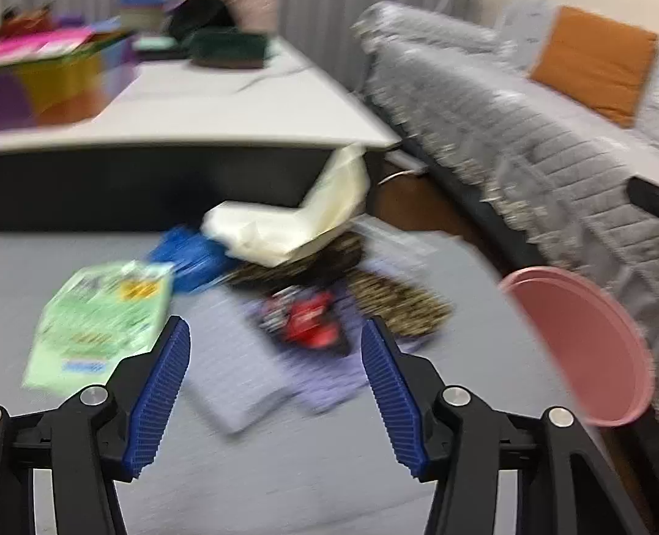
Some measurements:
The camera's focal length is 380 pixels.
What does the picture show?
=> A robot gripper is over a grey table with a pile of crumpled packaging and cloths, with another table and a couch behind it.
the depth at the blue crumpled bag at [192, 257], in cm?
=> 29 cm.
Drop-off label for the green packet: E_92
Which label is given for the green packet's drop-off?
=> The green packet's drop-off label is E_92.
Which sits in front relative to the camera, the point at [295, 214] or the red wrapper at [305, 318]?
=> The red wrapper.
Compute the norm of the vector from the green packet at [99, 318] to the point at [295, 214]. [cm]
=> 17 cm.
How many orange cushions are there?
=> One orange cushion
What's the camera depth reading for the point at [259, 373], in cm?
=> 23 cm.
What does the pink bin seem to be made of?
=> It seems to be made of plastic.
